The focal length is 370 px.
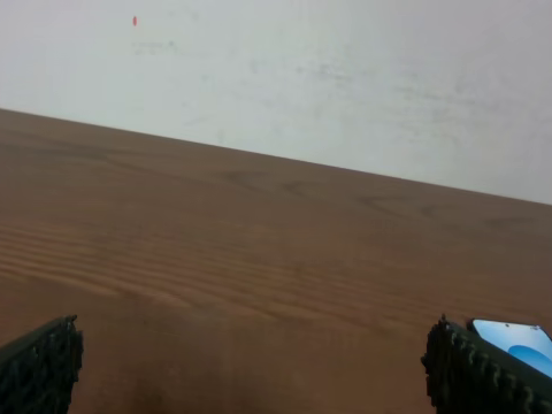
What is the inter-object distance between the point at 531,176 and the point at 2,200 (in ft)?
2.560

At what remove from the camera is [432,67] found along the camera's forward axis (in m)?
0.560

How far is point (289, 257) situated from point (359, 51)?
33.3 cm

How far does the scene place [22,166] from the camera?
454 mm

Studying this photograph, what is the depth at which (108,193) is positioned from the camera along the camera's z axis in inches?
17.29

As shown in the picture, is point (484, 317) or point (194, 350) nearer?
point (194, 350)

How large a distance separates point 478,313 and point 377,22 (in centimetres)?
39.9

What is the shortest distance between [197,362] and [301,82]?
0.435m

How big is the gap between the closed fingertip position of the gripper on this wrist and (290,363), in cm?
21.5

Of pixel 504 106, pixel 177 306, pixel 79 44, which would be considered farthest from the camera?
pixel 504 106

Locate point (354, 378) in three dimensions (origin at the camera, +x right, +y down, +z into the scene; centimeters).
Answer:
(6.0, 13.3, 29.1)

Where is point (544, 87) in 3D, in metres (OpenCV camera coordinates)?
(0.402, -0.179, 0.577)

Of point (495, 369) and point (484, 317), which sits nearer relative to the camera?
point (495, 369)

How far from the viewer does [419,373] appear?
307mm

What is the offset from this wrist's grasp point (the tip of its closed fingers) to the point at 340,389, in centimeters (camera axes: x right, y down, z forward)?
(5.4, 10.2, 18.5)

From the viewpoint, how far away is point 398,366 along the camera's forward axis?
0.310m

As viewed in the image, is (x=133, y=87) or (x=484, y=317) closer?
(x=484, y=317)

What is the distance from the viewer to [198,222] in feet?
1.392

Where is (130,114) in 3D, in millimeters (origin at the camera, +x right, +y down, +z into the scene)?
(-237, -151, 595)

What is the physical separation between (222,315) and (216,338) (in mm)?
24

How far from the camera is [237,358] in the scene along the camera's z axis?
28.5 cm

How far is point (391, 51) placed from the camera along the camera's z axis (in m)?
0.549

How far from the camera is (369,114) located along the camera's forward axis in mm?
596

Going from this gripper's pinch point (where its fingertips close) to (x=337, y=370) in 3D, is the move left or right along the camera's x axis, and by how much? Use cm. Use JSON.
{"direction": "right", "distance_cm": 5.3}

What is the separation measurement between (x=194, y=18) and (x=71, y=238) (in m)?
0.354

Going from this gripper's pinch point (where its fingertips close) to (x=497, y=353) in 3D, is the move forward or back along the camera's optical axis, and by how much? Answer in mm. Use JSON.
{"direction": "back", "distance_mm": 18}

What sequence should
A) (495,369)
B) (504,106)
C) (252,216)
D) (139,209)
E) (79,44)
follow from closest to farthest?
(495,369), (139,209), (252,216), (79,44), (504,106)
